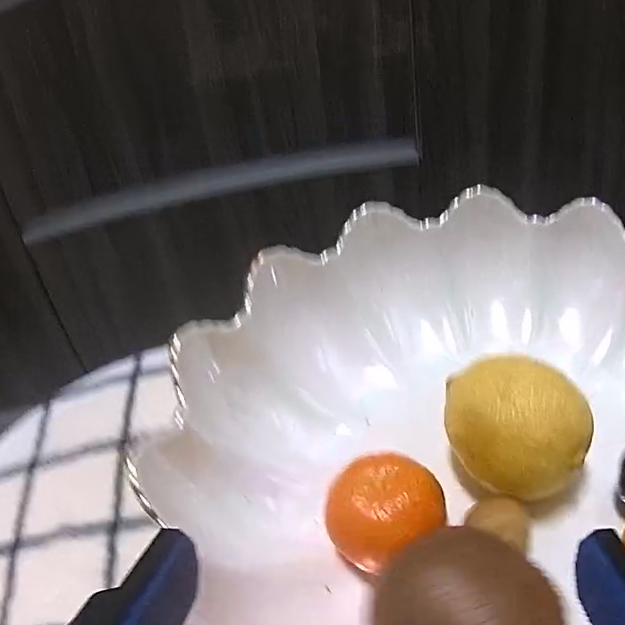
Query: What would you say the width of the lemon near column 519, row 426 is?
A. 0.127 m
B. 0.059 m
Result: B. 0.059 m
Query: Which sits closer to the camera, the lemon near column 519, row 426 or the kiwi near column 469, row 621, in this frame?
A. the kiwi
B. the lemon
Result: A. the kiwi
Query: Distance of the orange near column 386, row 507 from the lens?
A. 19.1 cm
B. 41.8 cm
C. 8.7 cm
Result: A. 19.1 cm
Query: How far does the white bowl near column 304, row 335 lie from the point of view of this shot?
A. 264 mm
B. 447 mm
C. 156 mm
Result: A. 264 mm
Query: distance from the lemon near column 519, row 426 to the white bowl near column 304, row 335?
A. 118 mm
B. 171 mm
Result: A. 118 mm
